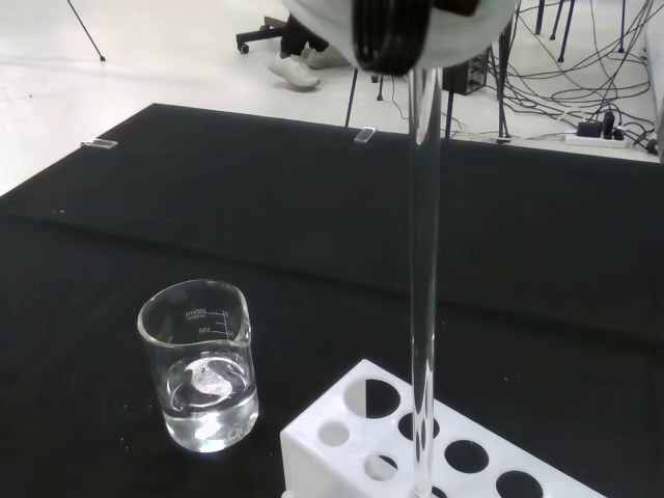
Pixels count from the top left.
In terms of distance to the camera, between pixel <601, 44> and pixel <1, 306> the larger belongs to pixel <601, 44>.
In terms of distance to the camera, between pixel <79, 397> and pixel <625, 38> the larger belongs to pixel <625, 38>.
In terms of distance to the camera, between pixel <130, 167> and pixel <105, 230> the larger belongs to pixel <130, 167>.
